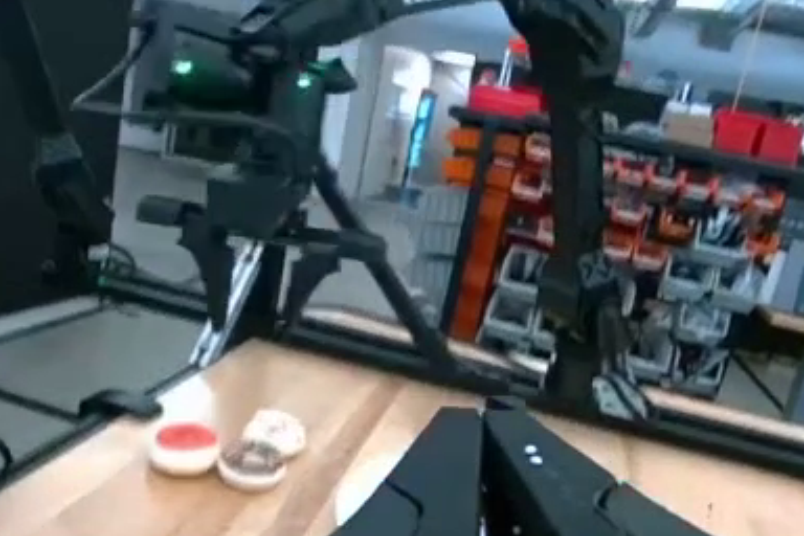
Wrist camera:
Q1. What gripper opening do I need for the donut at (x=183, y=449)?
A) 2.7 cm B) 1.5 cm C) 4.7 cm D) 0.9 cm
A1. C

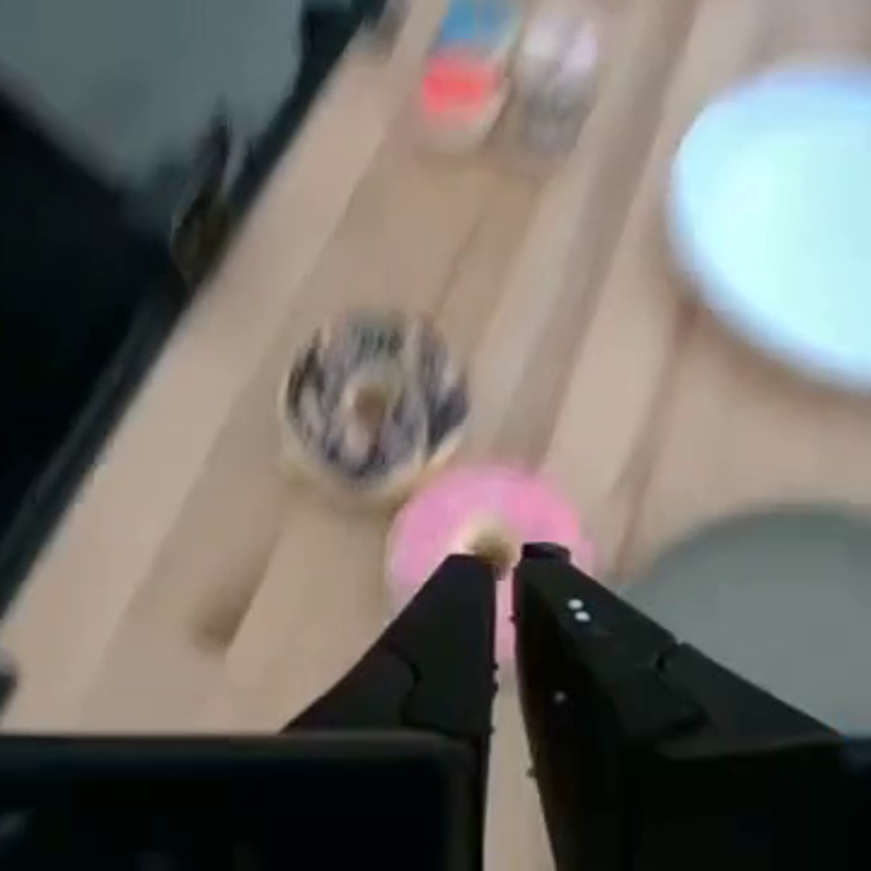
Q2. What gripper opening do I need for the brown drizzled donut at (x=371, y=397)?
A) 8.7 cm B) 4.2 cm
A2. A

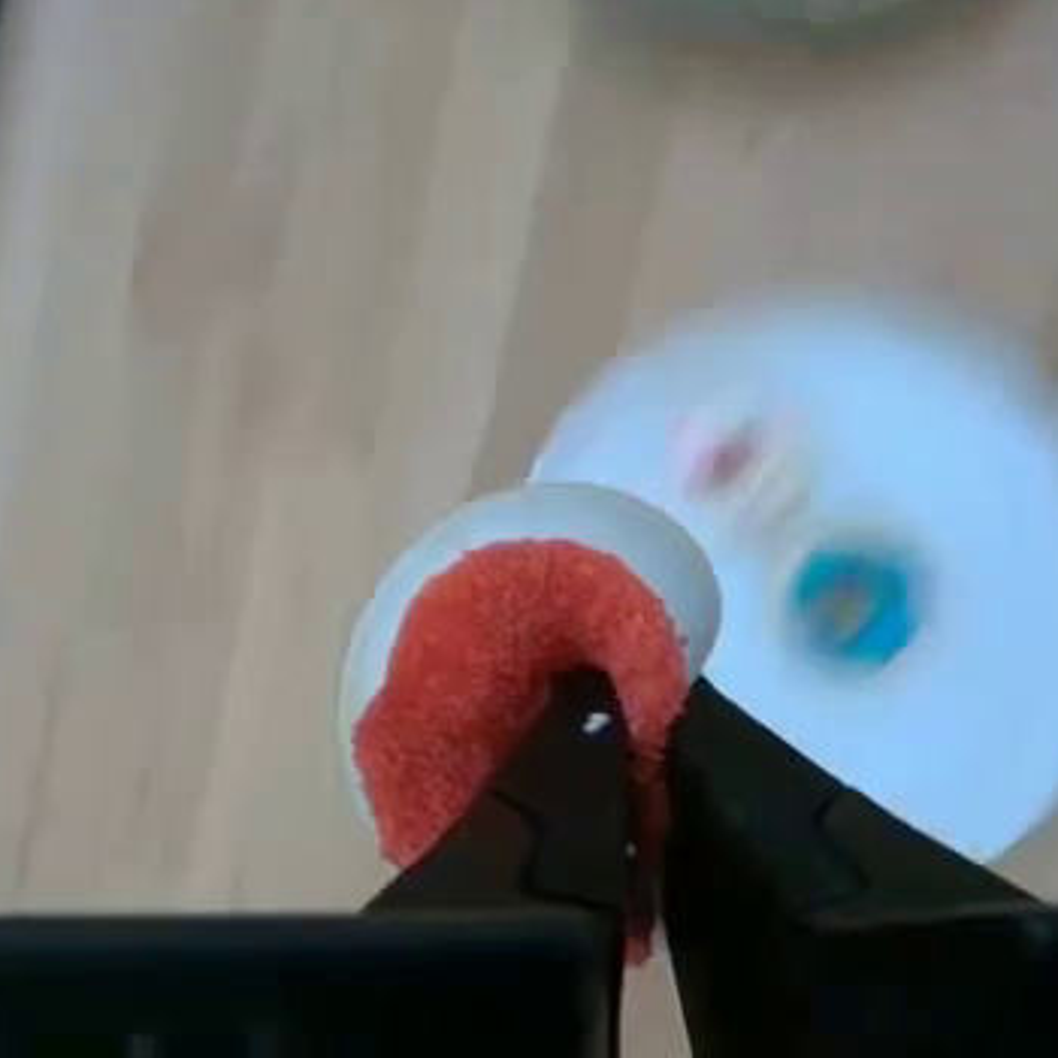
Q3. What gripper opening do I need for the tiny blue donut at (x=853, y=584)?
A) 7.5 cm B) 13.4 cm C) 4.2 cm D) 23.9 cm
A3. C

